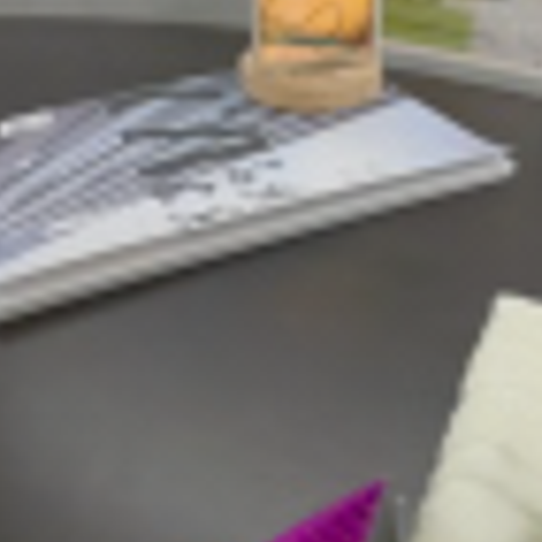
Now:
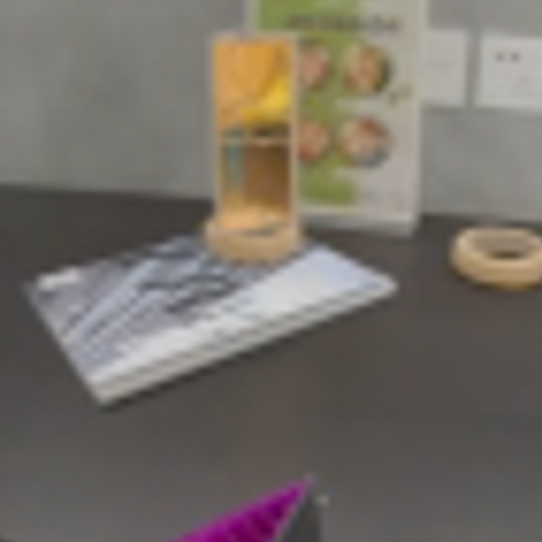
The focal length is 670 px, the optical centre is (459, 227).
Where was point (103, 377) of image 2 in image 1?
[4, 275]
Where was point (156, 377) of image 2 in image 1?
[84, 283]
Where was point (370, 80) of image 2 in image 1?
out of view
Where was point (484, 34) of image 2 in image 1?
out of view
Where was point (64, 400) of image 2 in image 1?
out of view
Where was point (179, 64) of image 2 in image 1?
out of view
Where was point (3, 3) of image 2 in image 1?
out of view
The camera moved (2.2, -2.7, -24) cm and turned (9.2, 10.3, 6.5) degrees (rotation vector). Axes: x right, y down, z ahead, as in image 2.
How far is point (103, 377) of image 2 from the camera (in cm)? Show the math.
In image 1: (4, 275)
Lens distortion: too large to triangulate
Depth by eye: about 44.2 cm
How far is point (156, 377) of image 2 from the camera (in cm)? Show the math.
In image 1: (84, 283)
Lens distortion: too large to triangulate
Depth by eye: about 46.8 cm
